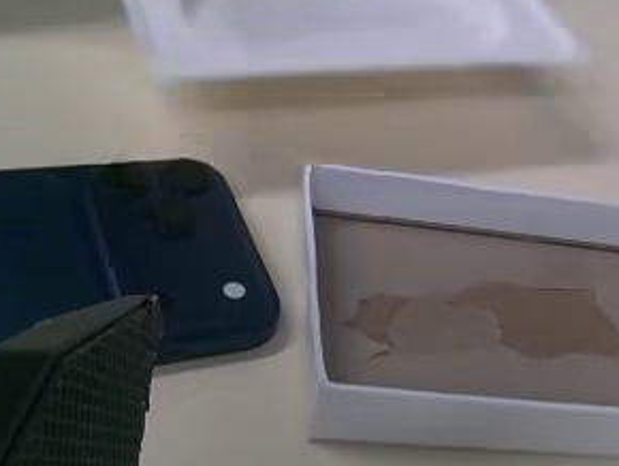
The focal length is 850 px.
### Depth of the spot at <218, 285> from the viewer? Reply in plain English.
The depth of the spot at <218, 285> is 23.5 centimeters.

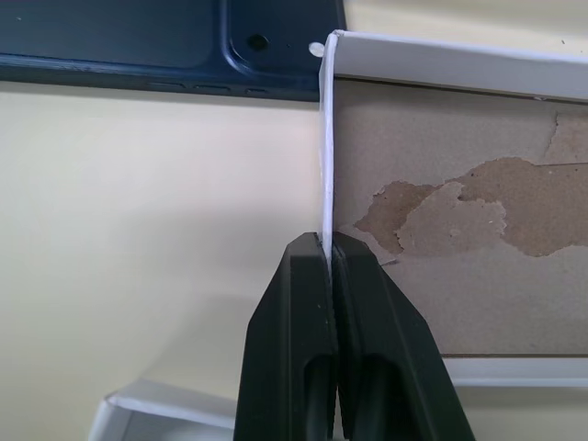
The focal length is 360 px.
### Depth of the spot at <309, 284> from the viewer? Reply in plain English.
The depth of the spot at <309, 284> is 7.0 centimeters.

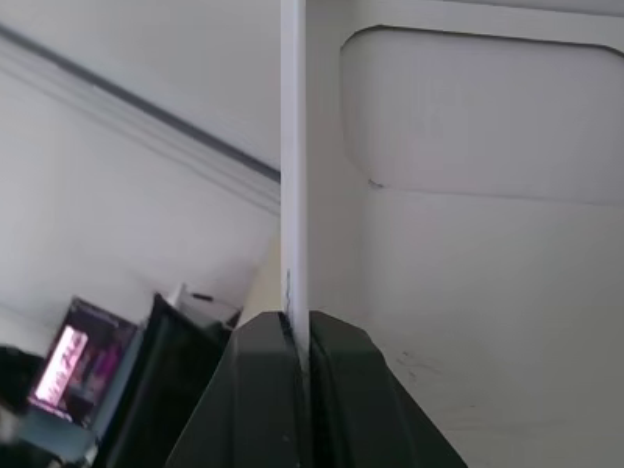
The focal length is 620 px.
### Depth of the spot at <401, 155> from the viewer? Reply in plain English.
The depth of the spot at <401, 155> is 14.3 centimeters.

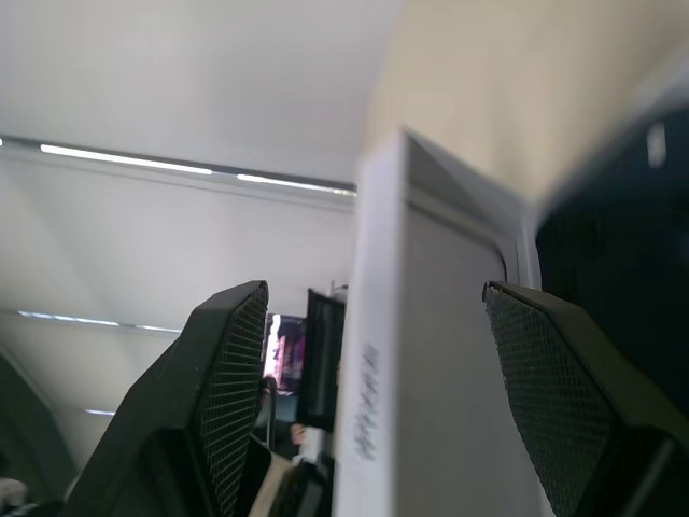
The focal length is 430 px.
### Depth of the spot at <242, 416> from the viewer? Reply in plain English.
The depth of the spot at <242, 416> is 7.8 centimeters.

